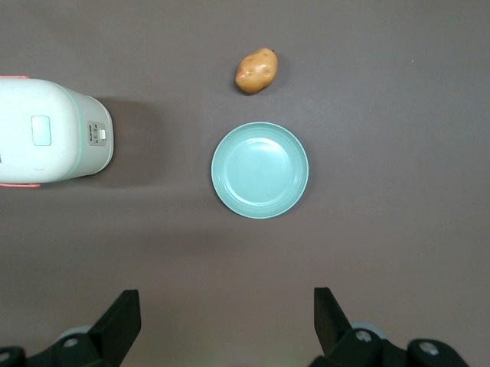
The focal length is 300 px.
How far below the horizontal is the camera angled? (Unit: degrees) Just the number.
83
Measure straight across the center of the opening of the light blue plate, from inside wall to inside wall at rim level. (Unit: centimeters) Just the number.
18
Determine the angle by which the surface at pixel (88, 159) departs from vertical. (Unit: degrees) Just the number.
3
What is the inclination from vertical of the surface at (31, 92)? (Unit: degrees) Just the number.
76
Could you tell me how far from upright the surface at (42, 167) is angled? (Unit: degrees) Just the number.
75
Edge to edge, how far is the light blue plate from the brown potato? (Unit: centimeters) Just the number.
6
